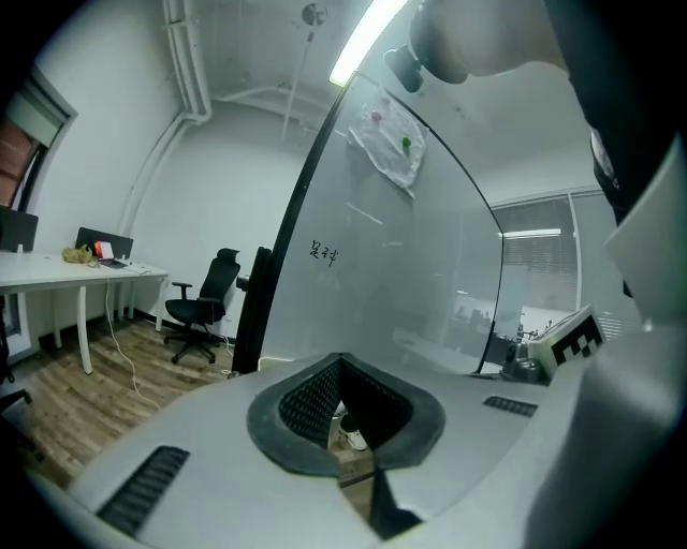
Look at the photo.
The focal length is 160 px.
- point (436, 260) distance from point (269, 281) (inches): 16.0
- point (262, 142) depth value (inches): 69.0
- depth of point (224, 205) (inches): 64.7
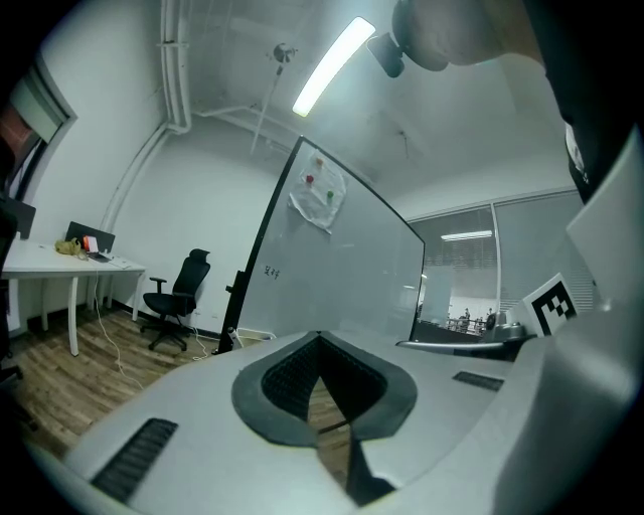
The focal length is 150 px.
- point (373, 347) distance from point (196, 269) (inches): 86.8
- point (196, 269) depth value (inches): 63.3
- depth of point (249, 242) (inches): 83.6
